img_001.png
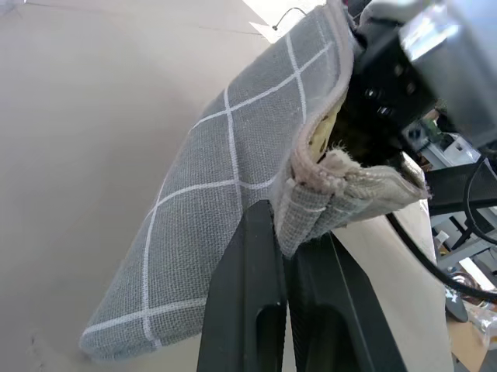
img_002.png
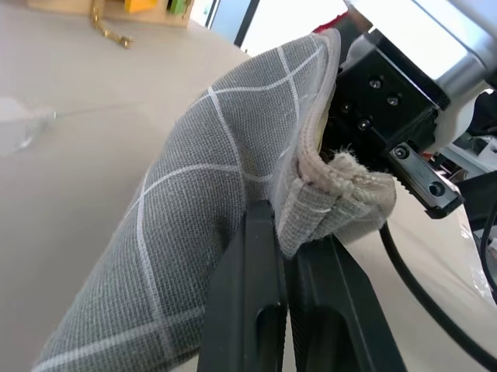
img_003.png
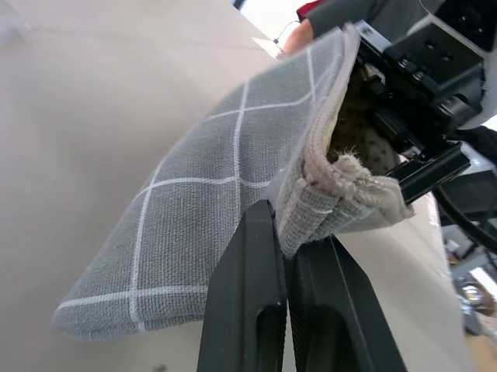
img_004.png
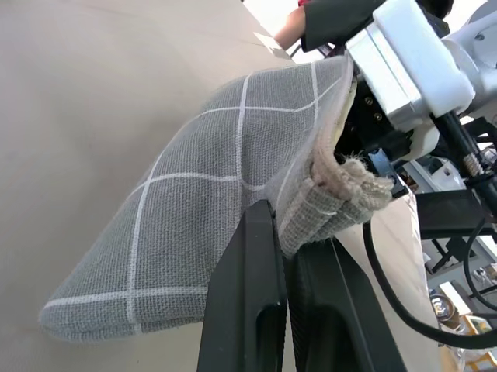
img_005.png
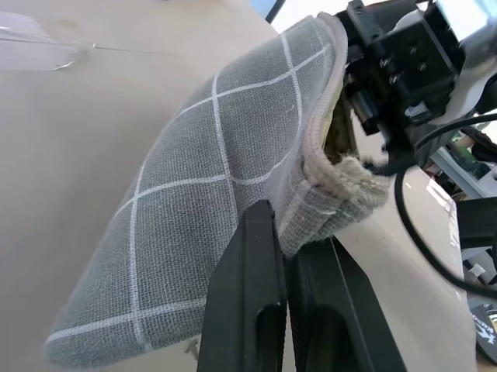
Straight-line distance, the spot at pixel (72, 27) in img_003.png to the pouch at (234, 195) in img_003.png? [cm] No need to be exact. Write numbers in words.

twenty-two centimetres

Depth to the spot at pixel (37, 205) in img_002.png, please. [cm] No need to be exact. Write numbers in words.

sixteen centimetres

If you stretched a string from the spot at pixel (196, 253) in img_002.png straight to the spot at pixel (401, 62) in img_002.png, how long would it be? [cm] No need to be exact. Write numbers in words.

ten centimetres

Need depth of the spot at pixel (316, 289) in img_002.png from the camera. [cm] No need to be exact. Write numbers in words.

six centimetres

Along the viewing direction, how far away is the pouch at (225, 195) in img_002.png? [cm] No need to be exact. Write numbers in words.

ten centimetres

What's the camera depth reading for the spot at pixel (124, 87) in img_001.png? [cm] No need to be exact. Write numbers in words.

twenty centimetres

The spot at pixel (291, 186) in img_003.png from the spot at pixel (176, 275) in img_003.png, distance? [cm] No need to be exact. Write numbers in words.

five centimetres

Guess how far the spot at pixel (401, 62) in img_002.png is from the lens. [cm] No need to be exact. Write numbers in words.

eleven centimetres

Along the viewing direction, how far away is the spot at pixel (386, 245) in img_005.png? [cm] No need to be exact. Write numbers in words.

twenty-nine centimetres

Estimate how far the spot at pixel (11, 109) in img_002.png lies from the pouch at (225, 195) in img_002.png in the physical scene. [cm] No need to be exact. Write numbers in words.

twenty centimetres

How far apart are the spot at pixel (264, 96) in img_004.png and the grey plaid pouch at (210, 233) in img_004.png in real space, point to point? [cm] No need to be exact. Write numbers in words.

seven centimetres

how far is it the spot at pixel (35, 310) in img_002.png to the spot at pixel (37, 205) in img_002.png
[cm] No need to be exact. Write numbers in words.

six centimetres

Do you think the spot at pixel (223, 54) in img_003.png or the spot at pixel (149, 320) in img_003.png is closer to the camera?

the spot at pixel (149, 320) in img_003.png

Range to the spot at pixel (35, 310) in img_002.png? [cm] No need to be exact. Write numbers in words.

twelve centimetres

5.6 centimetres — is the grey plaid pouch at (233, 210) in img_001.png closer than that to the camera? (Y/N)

N

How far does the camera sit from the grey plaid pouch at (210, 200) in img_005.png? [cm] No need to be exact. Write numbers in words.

ten centimetres

